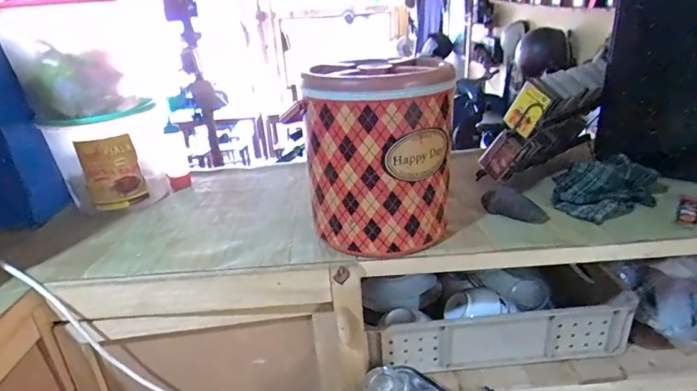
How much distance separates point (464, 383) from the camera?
92.0cm

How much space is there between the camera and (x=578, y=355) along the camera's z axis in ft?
3.080

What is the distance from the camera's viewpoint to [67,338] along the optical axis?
2.655 ft

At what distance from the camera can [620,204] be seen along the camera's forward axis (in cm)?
88.9

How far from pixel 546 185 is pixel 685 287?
1.383ft

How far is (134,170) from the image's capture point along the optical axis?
100.6cm

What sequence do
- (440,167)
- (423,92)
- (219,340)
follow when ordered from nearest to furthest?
(423,92) → (440,167) → (219,340)

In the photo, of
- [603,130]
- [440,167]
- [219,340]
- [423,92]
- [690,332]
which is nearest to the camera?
[423,92]

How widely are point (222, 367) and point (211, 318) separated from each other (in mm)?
130

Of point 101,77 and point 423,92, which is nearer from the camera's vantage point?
point 423,92

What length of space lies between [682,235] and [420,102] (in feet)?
1.837

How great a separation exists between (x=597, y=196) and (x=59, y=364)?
3.646 ft

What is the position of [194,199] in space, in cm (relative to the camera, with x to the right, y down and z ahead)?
(-39.0, 1.0, 109.4)

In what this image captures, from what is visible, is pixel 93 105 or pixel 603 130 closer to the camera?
pixel 93 105

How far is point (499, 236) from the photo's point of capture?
2.670 feet

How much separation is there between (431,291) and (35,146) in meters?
0.994

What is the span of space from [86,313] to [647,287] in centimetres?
123.1

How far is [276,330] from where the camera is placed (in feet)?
2.805

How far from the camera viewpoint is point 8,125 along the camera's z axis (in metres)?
0.913

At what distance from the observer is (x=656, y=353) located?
940mm

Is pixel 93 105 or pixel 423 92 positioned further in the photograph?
pixel 93 105

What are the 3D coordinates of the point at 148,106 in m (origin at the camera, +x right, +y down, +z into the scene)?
(-0.502, -0.224, 1.079)

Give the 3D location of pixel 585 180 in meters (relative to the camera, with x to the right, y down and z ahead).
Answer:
(0.494, -0.031, 0.899)
